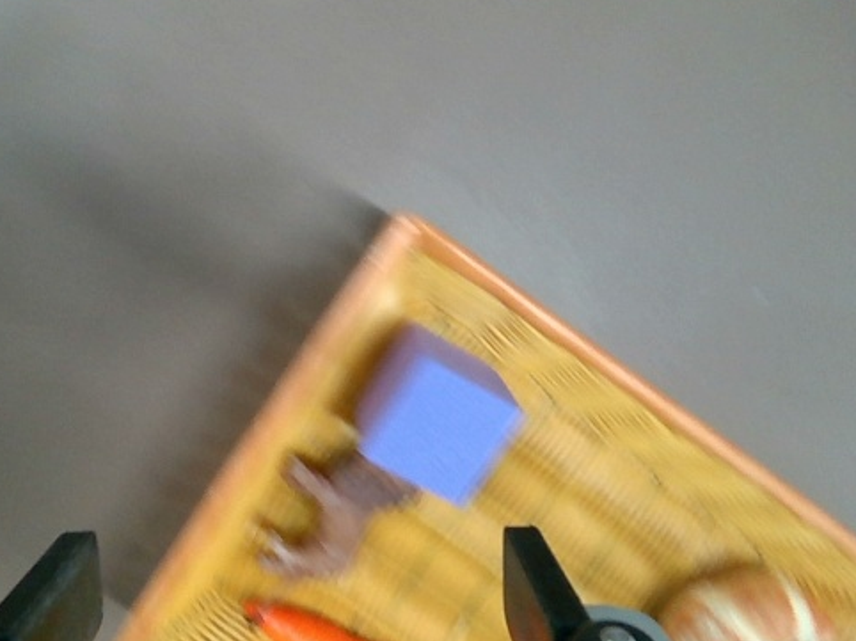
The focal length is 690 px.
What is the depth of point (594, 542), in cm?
42.2
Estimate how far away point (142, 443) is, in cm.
40.3
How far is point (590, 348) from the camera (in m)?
0.336
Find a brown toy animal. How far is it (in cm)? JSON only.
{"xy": [338, 508], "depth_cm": 37.9}
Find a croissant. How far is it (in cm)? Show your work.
Location: (745, 615)
Edges: (660, 622), (826, 611)
Apparent span = √((826 - 660)² + (622 - 611)²) = 166 px
Real span ≈ 9.1 cm
Distance = focal length × real span / apparent span = 690 × 9.1 / 166 = 37.8 cm
